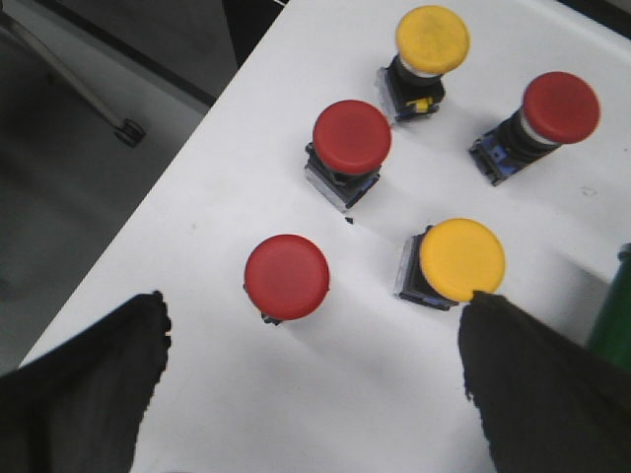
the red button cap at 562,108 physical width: 4cm
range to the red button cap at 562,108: 24cm
